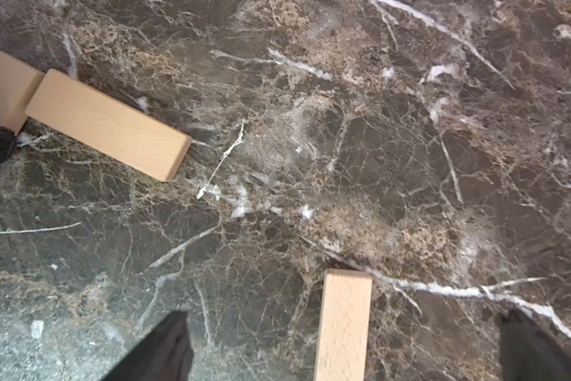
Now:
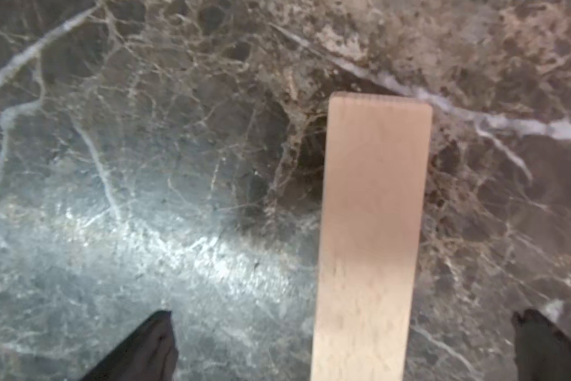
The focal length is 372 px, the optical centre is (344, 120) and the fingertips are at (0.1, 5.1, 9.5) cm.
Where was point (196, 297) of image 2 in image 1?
out of view
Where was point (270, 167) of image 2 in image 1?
[292, 307]
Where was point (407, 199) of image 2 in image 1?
[361, 324]
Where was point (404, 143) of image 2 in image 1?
[359, 295]
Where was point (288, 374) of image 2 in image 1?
out of view
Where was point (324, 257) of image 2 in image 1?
[320, 356]
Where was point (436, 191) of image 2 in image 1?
[375, 320]
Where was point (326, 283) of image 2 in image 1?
[320, 371]
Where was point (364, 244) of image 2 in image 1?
[340, 349]
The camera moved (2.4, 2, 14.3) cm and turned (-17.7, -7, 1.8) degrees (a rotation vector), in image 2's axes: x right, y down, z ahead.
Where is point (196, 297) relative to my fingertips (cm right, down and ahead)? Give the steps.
In image 1: out of view, so can't triangulate
Estimated depth: about 12.8 cm
Right of the camera: about -5.1 cm
Down from the camera: about 5.7 cm
Offset = (right, down, depth) - fingertips = (-5.1, 5.7, 12.8) - (0.1, 5.1, 9.5) = (-5.2, 0.6, 3.3) cm
Would the fingertips close on that exact spot? no
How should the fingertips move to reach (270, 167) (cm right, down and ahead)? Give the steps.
In image 1: (292, 307)
Lens distortion: small
Corrected for the turn = (292, 307) rotated by (17.7, 7, -1.8) degrees = (344, 179)
Disparity in x = 344 - 270 = 74 px
Pixels from centre = 344 - 344 = 0 px
Depth = (focal length * move right - pixels from centre * move ahead) / disparity = (372 * 2.4 - 0 * 14.3) / 74 = (892.8 - 0) / 74 = 892.8 / 74 = 12.1 cm
Right of the camera = (x - centre x) * depth / focal length = (270 - 344) * 12.1 / 372 = -2.4 cm
Down from the camera = (y - centre y) * depth / focal length = (167 - 120) * 12.1 / 372 = 1.5 cm
Offset = (right, down, depth) - fingertips = (-2.4, 1.5, 12.1) - (0.1, 5.1, 9.5) = (-2.5, -3.6, 2.6) cm
Would the fingertips close on that exact spot? no
